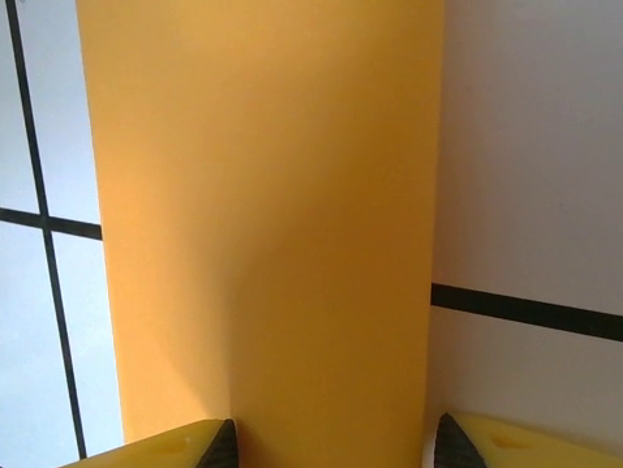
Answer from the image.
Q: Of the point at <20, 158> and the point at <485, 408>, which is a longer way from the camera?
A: the point at <20, 158>
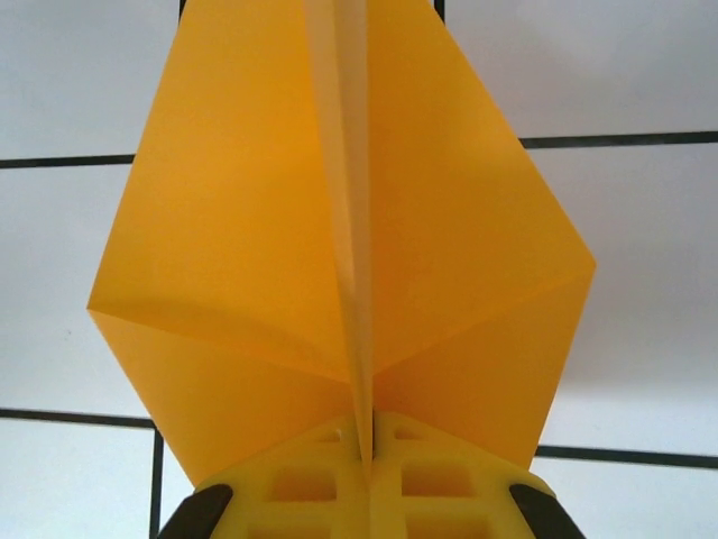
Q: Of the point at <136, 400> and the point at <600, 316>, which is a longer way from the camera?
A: the point at <136, 400>
